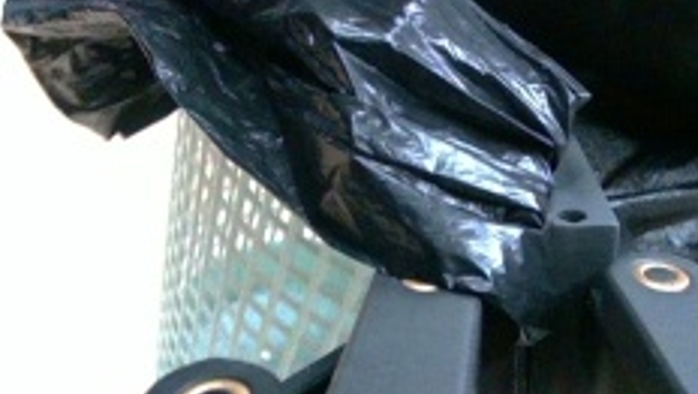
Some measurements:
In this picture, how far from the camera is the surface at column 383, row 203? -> 82 millimetres.
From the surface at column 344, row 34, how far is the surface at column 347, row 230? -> 25 millimetres.
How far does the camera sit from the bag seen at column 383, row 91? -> 85 millimetres.
